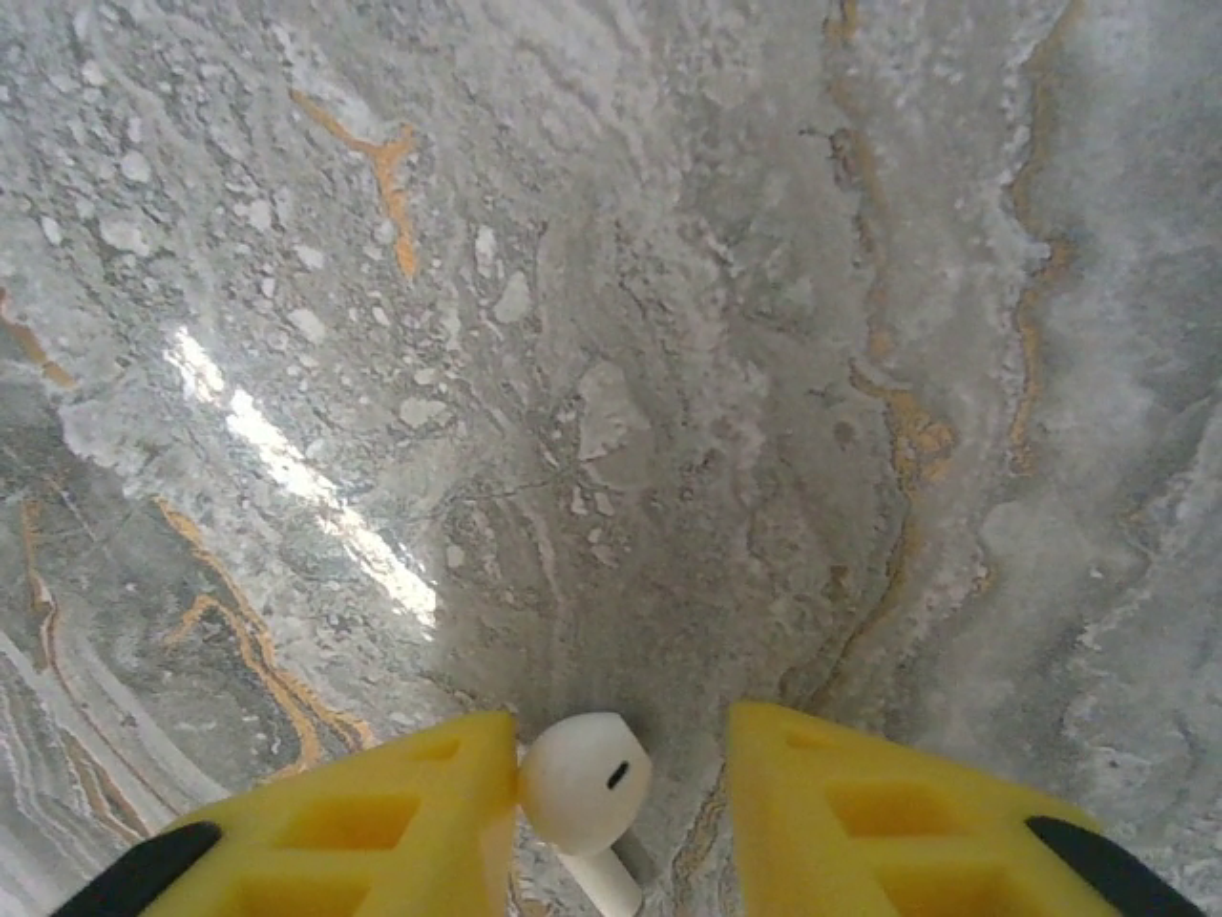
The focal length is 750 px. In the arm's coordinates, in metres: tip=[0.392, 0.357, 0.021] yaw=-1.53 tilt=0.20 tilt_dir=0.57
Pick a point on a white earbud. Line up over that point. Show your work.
White earbud: pixel (587, 772)
Going straight down, the gripper lands at: (622, 741)
Gap right in the picture ~ -0.003 m
Gap up in the picture ~ 0.000 m
Picture right, in the arm's axes = (cos(yaw), sin(yaw)) = (cos(-1.53), sin(-1.53)) = (0.041, -0.999)
Picture up, in the arm's axes = (-sin(yaw), cos(yaw)) = (0.999, 0.041)
Move = gap right * picture right + gap up * picture up = -0.003 * (0.041, -0.999) + 0.000 * (0.999, 0.041) = (0.000, 0.003) m
New position = tip + move = (0.392, 0.357) + (0.000, 0.003) = (0.392, 0.360) m
Length of the move = sqrt(0.000**2 + 0.003**2) = 0.003 m
Already lined up (within 0.02 m)? 0.003 < 0.02, so yes
